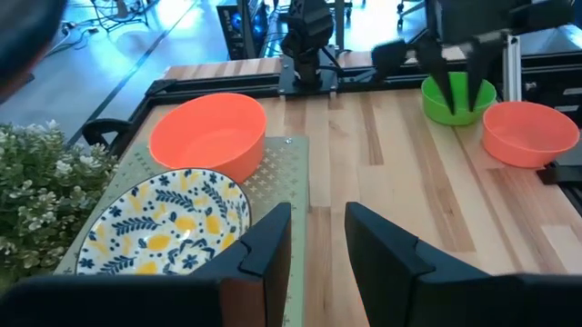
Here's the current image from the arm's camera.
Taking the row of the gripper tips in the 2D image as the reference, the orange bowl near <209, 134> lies above it.
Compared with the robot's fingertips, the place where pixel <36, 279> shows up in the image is lower.
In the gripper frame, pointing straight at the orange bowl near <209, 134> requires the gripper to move down.
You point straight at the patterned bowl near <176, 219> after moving 11.0 cm left and 7.4 cm down.
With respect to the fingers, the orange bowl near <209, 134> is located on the left.
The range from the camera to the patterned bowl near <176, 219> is 25.2 cm.
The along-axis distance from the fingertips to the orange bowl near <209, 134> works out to 25.0 cm.
